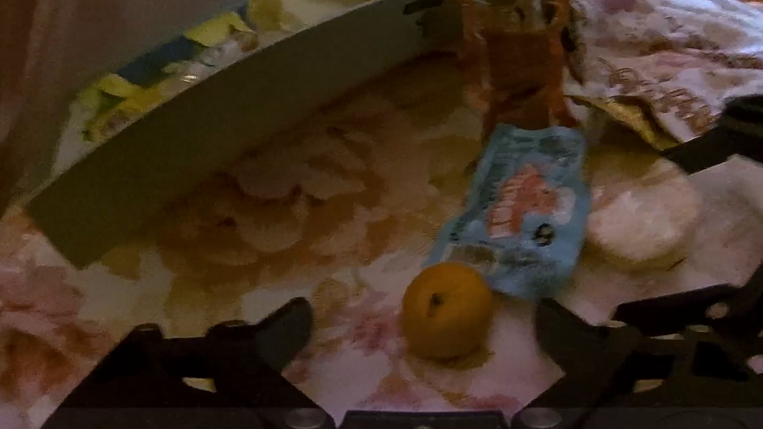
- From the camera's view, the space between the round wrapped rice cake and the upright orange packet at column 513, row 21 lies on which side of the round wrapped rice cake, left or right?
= left
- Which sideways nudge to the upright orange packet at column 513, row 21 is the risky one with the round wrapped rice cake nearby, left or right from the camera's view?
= right
